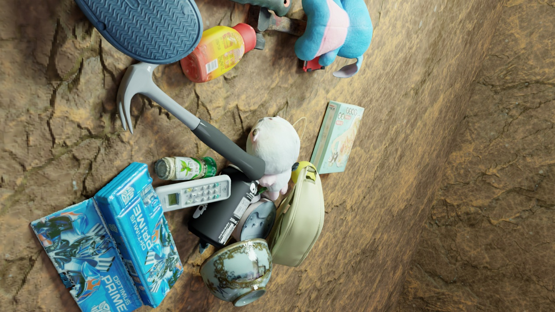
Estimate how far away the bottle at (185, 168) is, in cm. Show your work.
Edges: (154, 168), (216, 168)
Real size ~ 10.6 cm
Apparent size = 216 - 154 = 62 px
Focal length ~ 400 px
Distance = focal length * real size / apparent size = 400 * 10.6 / 62 = 68.4 cm
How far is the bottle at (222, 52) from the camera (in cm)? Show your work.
Edges: (189, 79), (248, 24)
Real size ~ 12.9 cm
Apparent size = sqrt((248 - 189)**2 + (79 - 24)**2) = 81 px
Distance = focal length * real size / apparent size = 400 * 12.9 / 81 = 63.7 cm
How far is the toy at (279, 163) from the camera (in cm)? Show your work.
Edges: (273, 116), (273, 201)
Real size ~ 17.4 cm
Apparent size = 201 - 116 = 85 px
Distance = focal length * real size / apparent size = 400 * 17.4 / 85 = 81.9 cm
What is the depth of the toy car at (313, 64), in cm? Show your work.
Edges: (303, 70), (324, 66)
Real size ~ 4.8 cm
Apparent size = sqrt((324 - 303)**2 + (70 - 66)**2) = 21 px
Distance = focal length * real size / apparent size = 400 * 4.8 / 21 = 91.4 cm
